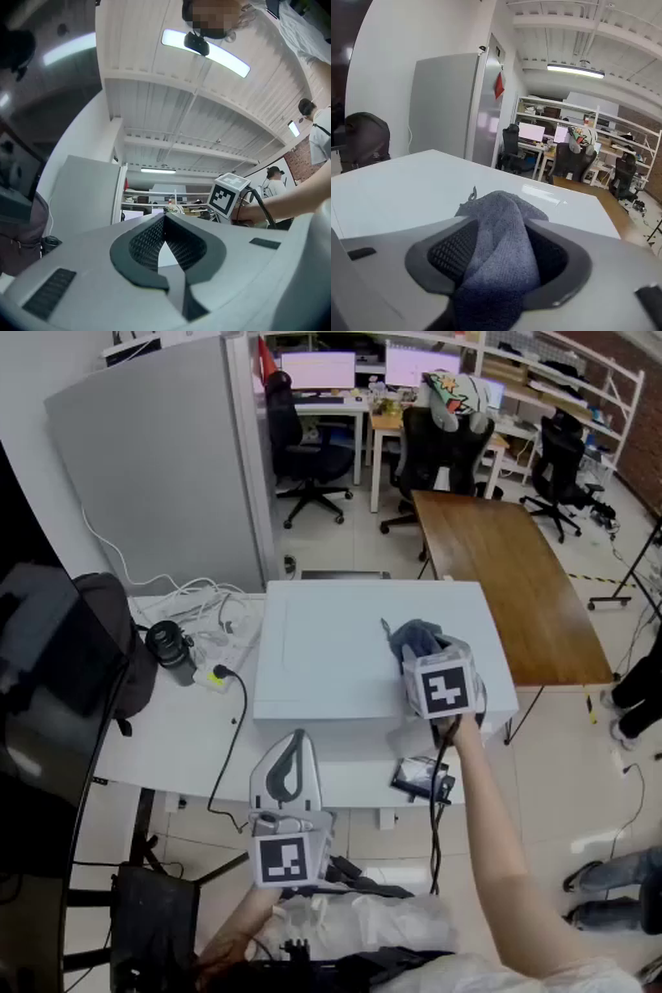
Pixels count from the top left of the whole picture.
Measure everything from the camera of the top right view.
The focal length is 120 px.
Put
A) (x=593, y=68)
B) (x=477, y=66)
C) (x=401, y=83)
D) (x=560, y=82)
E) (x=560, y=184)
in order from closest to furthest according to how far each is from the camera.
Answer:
(x=477, y=66), (x=401, y=83), (x=560, y=184), (x=593, y=68), (x=560, y=82)

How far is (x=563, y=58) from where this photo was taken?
1.979 m

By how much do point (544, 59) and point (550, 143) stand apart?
2.135m

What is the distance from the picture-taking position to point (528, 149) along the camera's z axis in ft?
9.134

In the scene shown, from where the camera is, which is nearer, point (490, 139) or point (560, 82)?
point (490, 139)

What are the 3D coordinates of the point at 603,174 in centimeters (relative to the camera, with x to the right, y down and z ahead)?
(279.4, 29.5, 259.7)

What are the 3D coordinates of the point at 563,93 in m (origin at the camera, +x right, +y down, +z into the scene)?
(2.217, -2.302, 3.286)

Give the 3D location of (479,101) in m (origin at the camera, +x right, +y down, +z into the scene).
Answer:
(-0.091, -0.332, 0.578)

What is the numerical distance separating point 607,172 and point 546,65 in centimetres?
313.7

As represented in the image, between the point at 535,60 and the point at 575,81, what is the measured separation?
123.2cm

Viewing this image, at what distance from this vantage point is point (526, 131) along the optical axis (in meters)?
2.754

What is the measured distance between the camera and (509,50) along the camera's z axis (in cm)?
138.7

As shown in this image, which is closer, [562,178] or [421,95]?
[421,95]

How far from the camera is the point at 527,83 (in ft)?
10.294

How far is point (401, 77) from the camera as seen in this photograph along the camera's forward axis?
0.585 m

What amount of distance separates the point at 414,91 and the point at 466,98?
440 millimetres

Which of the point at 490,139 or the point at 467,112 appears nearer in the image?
the point at 467,112

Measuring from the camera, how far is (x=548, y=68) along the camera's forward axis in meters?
1.940

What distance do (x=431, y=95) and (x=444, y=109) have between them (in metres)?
0.148

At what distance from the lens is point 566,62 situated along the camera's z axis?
2.101 metres

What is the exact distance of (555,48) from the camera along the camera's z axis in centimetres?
170.3

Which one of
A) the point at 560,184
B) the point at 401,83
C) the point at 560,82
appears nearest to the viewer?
the point at 401,83

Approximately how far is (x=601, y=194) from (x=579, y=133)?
686 mm
